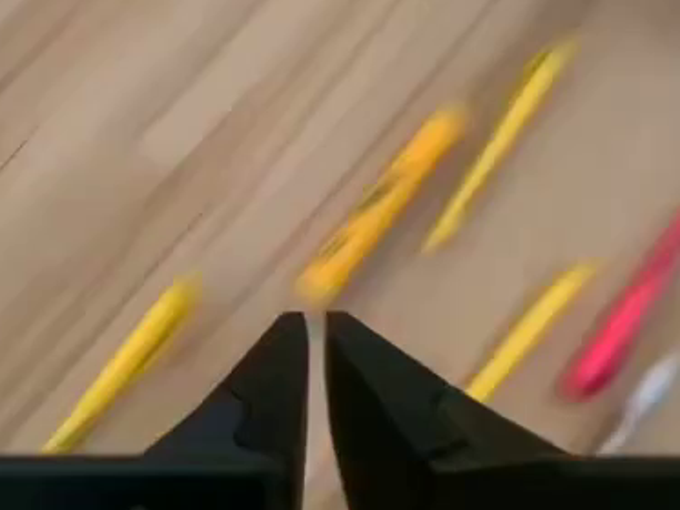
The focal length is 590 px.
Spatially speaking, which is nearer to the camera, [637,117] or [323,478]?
[323,478]

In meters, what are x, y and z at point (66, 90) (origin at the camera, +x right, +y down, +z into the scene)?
(-0.132, -0.080, 0.269)

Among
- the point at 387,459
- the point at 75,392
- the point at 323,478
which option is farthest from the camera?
the point at 323,478

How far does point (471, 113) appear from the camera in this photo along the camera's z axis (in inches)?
12.67

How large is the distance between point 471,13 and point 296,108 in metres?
0.117

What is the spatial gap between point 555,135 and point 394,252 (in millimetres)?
114

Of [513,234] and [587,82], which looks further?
[587,82]

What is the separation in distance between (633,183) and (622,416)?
0.405 ft

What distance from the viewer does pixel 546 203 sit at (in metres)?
0.323

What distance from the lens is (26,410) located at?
240 millimetres

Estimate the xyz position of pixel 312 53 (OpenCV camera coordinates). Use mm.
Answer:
(-15, -105, 306)

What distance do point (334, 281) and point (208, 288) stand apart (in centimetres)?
5.8

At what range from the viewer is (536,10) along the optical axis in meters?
0.346

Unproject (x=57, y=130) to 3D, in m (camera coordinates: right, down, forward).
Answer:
(-0.134, -0.059, 0.265)

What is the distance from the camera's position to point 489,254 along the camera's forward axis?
1.013ft

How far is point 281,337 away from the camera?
0.092 m

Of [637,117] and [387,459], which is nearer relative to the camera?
[387,459]

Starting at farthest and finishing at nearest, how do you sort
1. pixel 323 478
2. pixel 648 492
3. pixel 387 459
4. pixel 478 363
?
pixel 478 363 → pixel 323 478 → pixel 387 459 → pixel 648 492

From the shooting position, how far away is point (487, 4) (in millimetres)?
338

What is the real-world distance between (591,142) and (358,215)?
5.63 inches

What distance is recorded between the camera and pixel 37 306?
0.815 feet

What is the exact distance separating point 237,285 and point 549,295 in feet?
0.498

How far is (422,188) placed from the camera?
305mm
